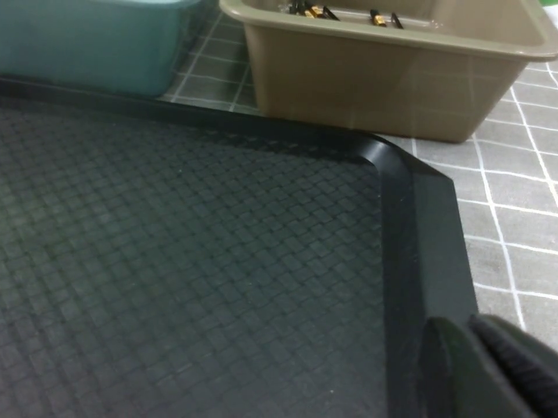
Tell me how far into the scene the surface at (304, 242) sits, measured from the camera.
31.8 cm
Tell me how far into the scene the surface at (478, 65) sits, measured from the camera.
33.8 cm
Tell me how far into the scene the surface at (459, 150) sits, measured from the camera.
40.4 cm
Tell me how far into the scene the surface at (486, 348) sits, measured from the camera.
9.5 cm
